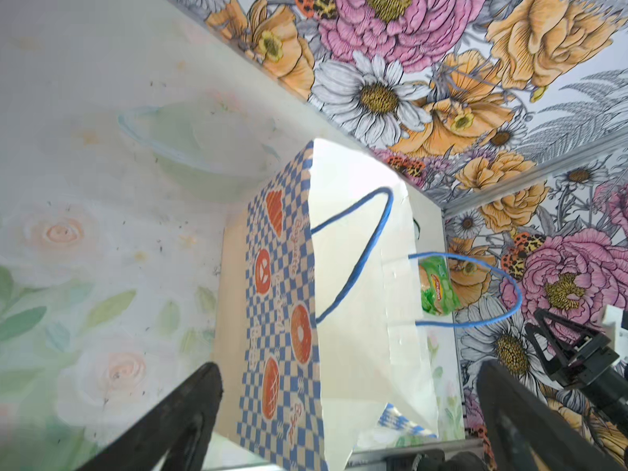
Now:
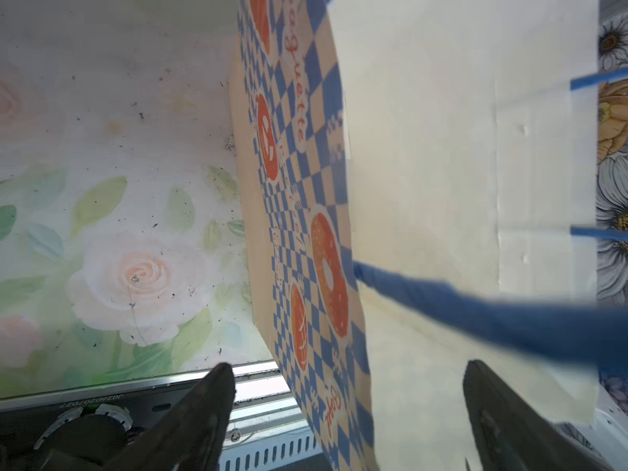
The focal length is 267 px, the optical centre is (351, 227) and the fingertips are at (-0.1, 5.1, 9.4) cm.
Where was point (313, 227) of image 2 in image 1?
[293, 313]
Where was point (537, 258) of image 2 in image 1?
[404, 341]
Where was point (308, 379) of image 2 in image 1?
[276, 418]
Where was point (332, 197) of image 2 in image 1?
[307, 295]
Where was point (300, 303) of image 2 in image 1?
[275, 366]
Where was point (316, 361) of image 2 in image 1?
[285, 396]
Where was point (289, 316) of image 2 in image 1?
[261, 385]
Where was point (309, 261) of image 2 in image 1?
[287, 334]
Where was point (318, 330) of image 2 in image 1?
[289, 374]
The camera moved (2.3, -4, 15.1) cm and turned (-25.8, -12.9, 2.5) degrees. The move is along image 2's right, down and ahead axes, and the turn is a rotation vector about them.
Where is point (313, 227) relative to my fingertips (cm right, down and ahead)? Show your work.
Match in image 1: (293, 313)
Lens distortion: small
Without the rotation = (293, 313) rotated by (25.8, 12.9, -2.5) degrees = (357, 190)
Shift in x = 357 - 313 = 44 px
Pixels from centre = 357 - 351 = 6 px
Depth = (focal length · move right - pixels from centre · move ahead) / shift = (267 · 2.3 - 6 · 15.1) / 44 = (614.1 - 90.6) / 44 = 523.5 / 44 = 11.9 cm
Right of the camera = (x - centre x) · depth / focal length = (313 - 351) · 11.9 / 267 = -1.7 cm
Down from the camera = (y - centre y) · depth / focal length = (227 - 227) · 11.9 / 267 = 0.0 cm
Offset = (right, down, depth) - fingertips = (-1.7, 0.0, 11.9) - (-0.1, 5.1, 9.4) = (-1.6, -5.1, 2.5) cm
Between the fingers? no
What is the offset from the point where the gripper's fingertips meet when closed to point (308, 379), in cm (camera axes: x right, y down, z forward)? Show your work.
Match in image 1: (276, 418)
Lens distortion: small
Without the rotation = (276, 418) rotated by (25.8, 12.9, -2.5) degrees = (351, 271)
Shift in y = 271 - 379 = -108 px
Pixels from centre = 271 - 227 = 44 px
Depth = (focal length · move down - pixels from centre · move ahead) / shift = (267 · (-4) - 44 · 15.1) / (-108) = (-1068 - 664.4) / (-108) = -1732.4 / (-108) = 16.0 cm
Right of the camera ≈ -2.6 cm
Down from the camera ≈ 8.6 cm
Offset = (right, down, depth) - fingertips = (-2.6, 8.6, 16.0) - (-0.1, 5.1, 9.4) = (-2.5, 3.5, 6.6) cm
Between the fingers? no
